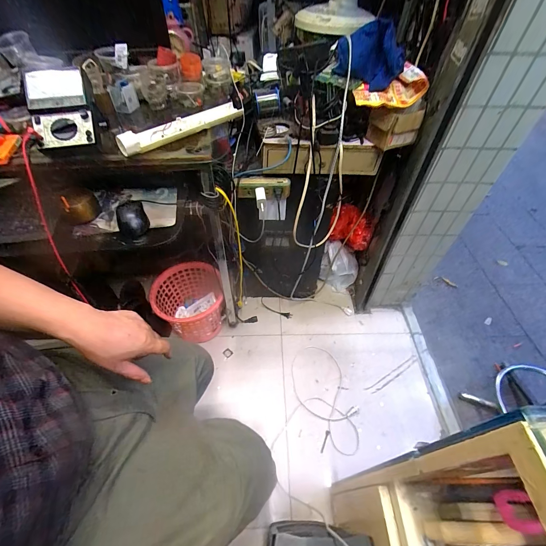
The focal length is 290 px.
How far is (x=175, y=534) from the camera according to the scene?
0.384 metres

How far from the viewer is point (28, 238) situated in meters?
0.622

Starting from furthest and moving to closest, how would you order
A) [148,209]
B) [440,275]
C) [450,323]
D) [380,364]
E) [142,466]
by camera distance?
[440,275] > [450,323] > [380,364] > [148,209] > [142,466]

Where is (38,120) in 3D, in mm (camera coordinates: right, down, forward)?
(-469, -306, 577)

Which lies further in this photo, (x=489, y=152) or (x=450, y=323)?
(x=450, y=323)

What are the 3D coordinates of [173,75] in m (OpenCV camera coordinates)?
(-0.284, -0.562, 0.820)

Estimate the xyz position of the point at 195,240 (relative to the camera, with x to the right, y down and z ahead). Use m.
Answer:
(-0.273, -0.116, 1.019)

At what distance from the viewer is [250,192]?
0.861 m

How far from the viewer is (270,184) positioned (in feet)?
2.734

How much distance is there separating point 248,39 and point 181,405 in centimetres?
246.9

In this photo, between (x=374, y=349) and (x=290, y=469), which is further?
(x=374, y=349)

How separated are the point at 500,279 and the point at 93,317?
2.140m

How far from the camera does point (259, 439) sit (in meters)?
0.546

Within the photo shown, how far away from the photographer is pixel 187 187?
2.452 feet

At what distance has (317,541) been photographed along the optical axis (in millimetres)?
509

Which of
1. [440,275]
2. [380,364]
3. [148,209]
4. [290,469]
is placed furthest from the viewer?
[440,275]

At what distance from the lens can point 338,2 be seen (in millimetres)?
1084

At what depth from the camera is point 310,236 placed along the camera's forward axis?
100.0 cm

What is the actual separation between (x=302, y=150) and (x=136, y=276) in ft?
3.105

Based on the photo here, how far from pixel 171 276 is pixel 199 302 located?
166 millimetres

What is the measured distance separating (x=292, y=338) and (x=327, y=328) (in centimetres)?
15.8

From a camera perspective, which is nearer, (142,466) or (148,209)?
(142,466)

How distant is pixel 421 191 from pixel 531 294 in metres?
1.405
